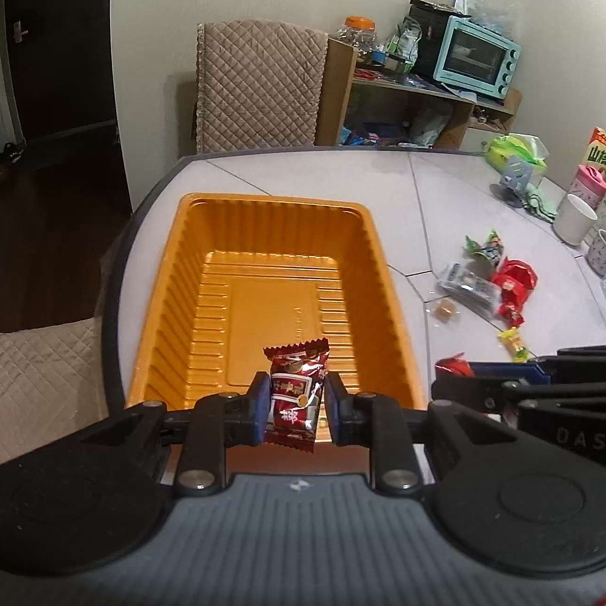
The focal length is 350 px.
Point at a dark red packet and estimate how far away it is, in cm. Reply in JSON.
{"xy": [298, 367], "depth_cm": 15.8}
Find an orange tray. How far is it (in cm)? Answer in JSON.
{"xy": [254, 272], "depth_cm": 39.5}
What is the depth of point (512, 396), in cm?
12.7
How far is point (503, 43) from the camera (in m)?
0.98
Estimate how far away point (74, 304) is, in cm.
119.8
